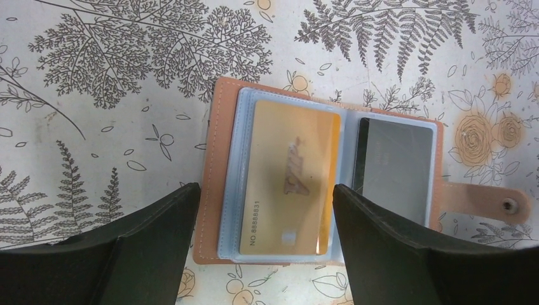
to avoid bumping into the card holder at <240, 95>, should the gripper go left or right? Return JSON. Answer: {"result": "right"}
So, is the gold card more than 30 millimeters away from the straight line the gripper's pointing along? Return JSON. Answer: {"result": false}
